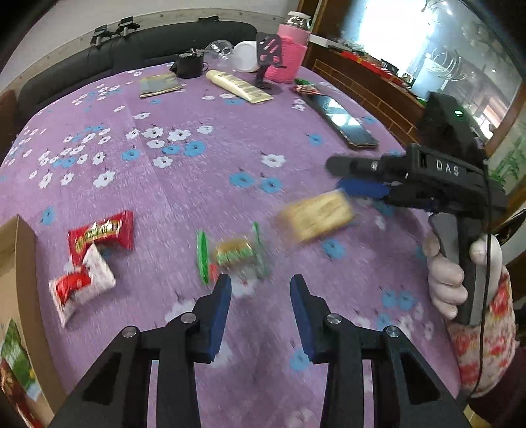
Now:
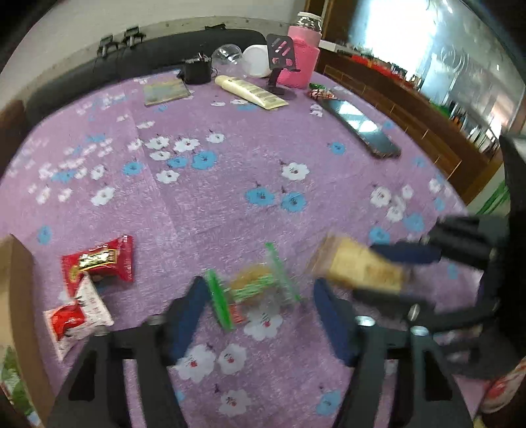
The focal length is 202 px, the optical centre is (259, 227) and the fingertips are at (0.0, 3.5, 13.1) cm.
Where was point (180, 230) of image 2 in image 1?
[174, 206]
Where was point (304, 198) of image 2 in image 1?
[280, 181]
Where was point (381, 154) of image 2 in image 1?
[357, 146]
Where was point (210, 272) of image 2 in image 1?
[198, 239]
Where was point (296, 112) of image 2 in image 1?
[280, 106]
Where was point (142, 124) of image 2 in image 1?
[138, 115]
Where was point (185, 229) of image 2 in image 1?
[178, 205]
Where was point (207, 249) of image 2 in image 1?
[196, 221]
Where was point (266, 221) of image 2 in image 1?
[247, 199]
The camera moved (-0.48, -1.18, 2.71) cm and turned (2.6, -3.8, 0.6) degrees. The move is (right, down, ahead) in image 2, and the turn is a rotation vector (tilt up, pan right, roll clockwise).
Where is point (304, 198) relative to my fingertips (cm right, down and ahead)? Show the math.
Match in image 1: (280, 181)
Lens distortion: too large to triangulate
Estimated depth: about 17.2 cm
Right of the camera = (x - centre x) * depth / focal length = (304 - 259) * 17.2 / 202 = 3.8 cm
Down from the camera = (y - centre y) * depth / focal length = (198 - 227) * 17.2 / 202 = -2.5 cm
From the fingertips = (right, down, depth) - fingertips = (3.8, -2.5, 17.2) - (0.0, 3.5, 13.1) = (3.8, -6.0, 4.1) cm
Between the fingers? no
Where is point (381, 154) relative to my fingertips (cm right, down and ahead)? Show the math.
Match in image 1: (357, 146)
Lens distortion: too large to triangulate
Estimated depth: about 23.1 cm
Right of the camera: about 17.0 cm
Down from the camera: about -10.0 cm
From the fingertips = (right, down, depth) - fingertips = (17.0, -10.0, 23.1) - (0.0, 3.5, 13.1) = (17.0, -13.5, 10.0) cm
Between the fingers? no
